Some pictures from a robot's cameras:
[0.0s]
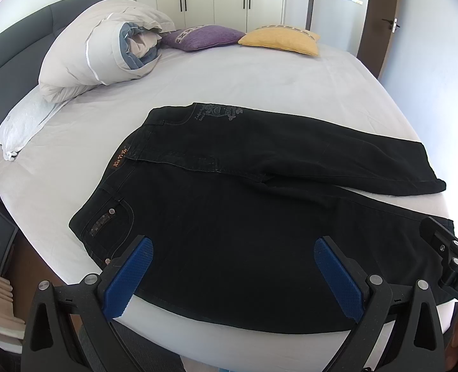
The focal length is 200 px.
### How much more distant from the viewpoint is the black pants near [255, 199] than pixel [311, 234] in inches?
1.8 inches

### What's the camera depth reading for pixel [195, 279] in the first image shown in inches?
9.2 inches

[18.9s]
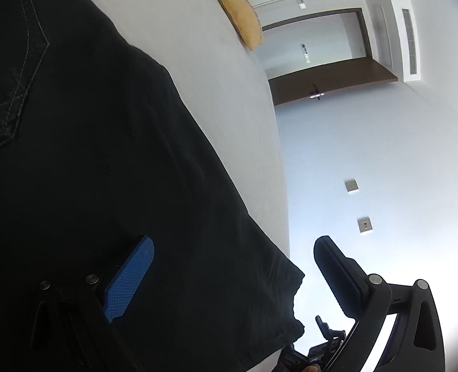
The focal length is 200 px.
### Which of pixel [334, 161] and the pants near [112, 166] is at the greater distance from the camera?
pixel [334, 161]

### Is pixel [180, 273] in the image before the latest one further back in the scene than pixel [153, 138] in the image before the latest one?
no

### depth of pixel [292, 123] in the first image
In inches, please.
16.3 inches

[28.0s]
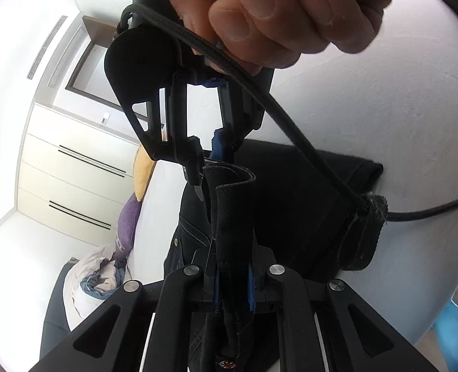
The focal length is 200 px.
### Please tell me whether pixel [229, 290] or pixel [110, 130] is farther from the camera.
pixel [110, 130]

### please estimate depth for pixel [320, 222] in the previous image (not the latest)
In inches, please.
47.7 inches

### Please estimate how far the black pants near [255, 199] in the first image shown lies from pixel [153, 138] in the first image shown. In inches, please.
10.1 inches

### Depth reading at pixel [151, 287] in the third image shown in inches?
3.0 inches

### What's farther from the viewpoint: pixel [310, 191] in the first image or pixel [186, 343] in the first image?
pixel [310, 191] in the first image

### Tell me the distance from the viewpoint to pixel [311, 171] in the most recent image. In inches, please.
5.8 inches

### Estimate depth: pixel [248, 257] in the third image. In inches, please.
3.5 inches

